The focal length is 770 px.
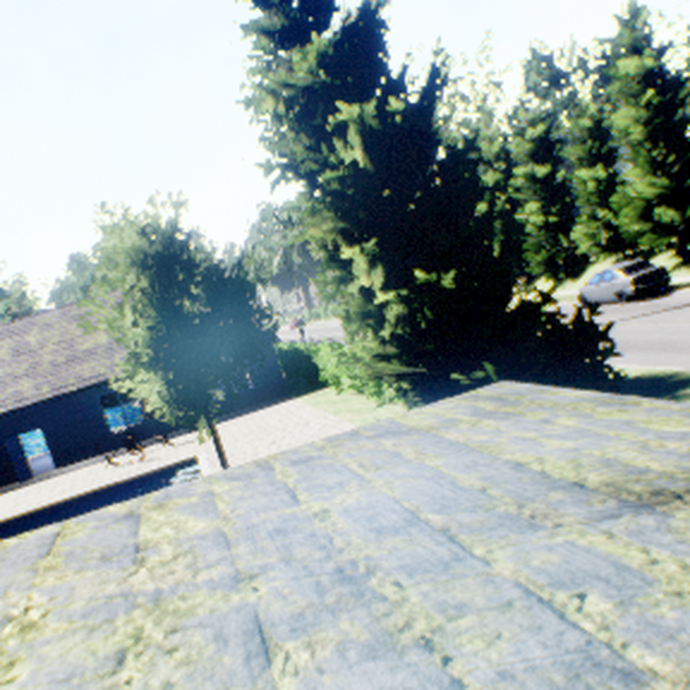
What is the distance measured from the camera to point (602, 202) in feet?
146

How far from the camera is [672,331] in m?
25.0

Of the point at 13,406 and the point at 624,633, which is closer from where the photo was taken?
the point at 624,633

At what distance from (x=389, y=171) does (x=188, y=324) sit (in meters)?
6.64

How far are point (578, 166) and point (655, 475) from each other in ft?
145

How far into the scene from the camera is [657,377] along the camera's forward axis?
19076 mm

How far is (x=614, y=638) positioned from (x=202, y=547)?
1.57 m

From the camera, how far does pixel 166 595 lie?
7.56 ft

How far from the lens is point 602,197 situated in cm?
4467

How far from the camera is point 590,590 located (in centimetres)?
210

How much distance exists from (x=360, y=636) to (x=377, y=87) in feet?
39.2

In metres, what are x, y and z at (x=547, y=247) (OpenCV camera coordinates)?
(12.18, -5.78, 49.18)

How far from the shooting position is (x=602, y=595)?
2.06 meters

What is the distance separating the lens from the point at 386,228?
14.0 metres

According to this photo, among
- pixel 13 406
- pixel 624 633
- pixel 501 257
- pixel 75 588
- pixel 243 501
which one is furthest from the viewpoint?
pixel 13 406

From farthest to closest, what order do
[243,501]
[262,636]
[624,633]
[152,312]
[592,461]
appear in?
1. [152,312]
2. [592,461]
3. [243,501]
4. [262,636]
5. [624,633]

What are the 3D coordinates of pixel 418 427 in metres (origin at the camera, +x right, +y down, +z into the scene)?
(0.50, 0.59, 5.44)

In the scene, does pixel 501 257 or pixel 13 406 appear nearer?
pixel 501 257

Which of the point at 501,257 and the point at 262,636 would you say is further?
the point at 501,257

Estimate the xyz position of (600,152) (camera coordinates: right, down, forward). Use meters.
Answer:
(13.70, -10.35, 44.60)

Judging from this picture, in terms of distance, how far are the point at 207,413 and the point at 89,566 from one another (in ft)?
54.3

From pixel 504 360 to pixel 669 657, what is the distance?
1135 cm

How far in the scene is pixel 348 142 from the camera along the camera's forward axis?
525 inches
